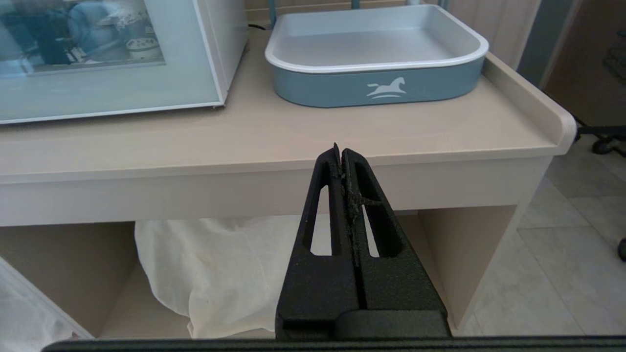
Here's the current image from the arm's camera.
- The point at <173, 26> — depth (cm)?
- 39.0 cm
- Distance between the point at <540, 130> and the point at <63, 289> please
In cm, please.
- 86.3 cm
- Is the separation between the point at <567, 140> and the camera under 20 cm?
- no
